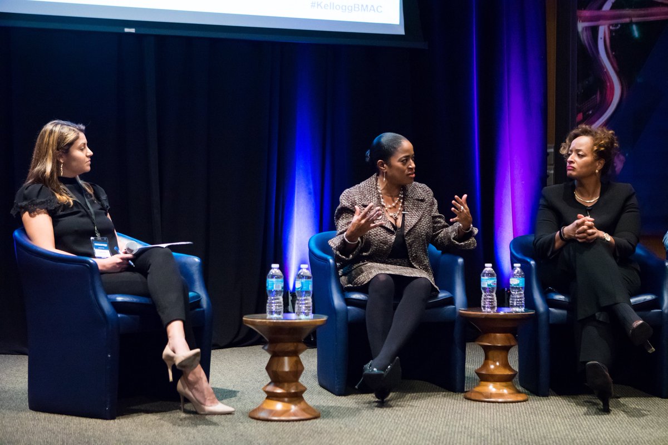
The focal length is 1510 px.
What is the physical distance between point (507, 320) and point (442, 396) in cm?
51

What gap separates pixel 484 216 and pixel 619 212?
10.3 feet

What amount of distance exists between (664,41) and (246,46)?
2.68 m

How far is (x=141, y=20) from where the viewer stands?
8094 millimetres

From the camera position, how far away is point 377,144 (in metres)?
7.04

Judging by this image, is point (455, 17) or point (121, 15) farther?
point (455, 17)

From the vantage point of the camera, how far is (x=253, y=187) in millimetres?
8969

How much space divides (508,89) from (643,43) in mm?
954

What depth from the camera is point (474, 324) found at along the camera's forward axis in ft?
20.6

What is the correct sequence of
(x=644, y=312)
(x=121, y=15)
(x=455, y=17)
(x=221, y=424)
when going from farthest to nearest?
(x=455, y=17) → (x=121, y=15) → (x=644, y=312) → (x=221, y=424)

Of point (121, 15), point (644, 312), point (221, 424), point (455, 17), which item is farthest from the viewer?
point (455, 17)

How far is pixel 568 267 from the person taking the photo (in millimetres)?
6402

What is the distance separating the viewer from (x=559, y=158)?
984 centimetres

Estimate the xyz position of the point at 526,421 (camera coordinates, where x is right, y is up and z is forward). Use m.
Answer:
(0.68, -0.71, 5.39)

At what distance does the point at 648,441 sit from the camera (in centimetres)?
483

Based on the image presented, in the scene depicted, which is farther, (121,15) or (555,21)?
(555,21)

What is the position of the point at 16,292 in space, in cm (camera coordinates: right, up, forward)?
(-173, -39, 828)

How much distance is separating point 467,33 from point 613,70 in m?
0.95

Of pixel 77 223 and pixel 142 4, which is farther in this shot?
pixel 142 4

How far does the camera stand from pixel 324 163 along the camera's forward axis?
9359 mm

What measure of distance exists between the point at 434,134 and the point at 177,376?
3.84m

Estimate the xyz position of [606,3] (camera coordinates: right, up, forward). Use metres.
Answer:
(1.73, 1.40, 9.63)

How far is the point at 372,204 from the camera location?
240 inches
